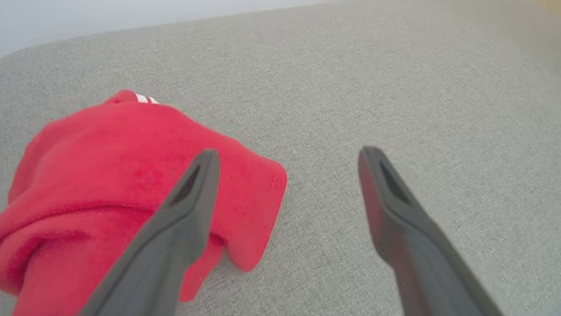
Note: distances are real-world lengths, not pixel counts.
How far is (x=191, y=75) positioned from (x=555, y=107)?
44.2 cm

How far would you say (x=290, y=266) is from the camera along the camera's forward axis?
0.816 ft

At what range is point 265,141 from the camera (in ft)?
1.040

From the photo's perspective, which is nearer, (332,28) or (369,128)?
(369,128)

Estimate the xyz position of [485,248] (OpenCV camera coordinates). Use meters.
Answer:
(0.166, 0.073, 0.290)

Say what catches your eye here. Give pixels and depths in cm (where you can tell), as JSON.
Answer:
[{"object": "seat", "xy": [454, 105], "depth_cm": 40.2}, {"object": "garment", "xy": [113, 177]}]

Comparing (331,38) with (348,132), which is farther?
(331,38)

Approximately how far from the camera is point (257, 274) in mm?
241

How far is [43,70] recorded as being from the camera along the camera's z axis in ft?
1.051

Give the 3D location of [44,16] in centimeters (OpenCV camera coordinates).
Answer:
(-41.1, -24.6, 58.9)

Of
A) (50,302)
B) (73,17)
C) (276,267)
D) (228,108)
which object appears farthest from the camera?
(73,17)

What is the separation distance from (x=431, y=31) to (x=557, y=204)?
0.947ft

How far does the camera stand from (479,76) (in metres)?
0.452

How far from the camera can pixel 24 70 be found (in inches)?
12.64

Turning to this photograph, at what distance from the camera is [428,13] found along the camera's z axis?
549 millimetres

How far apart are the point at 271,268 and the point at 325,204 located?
70mm

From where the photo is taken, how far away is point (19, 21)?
1.893ft

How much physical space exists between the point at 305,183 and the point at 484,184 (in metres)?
0.174
